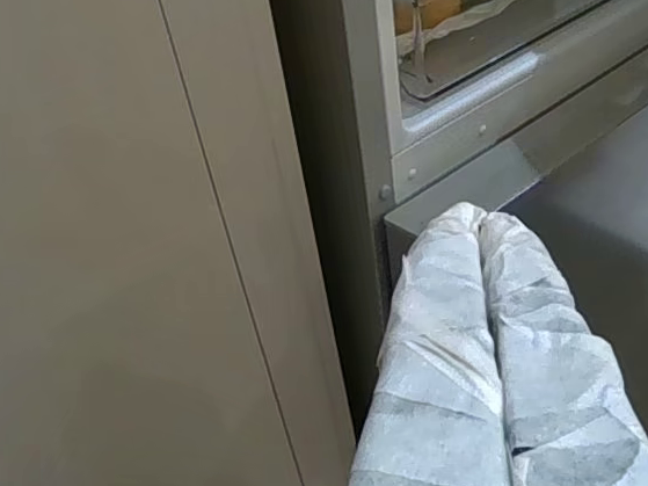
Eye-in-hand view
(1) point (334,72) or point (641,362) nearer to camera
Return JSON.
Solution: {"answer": "point (334,72)"}
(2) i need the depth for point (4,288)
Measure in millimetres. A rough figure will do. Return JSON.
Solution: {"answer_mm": 443}
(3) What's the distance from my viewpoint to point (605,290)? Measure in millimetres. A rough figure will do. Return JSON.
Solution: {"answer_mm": 781}
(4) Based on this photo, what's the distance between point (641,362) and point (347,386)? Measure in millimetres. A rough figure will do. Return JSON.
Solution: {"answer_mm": 461}
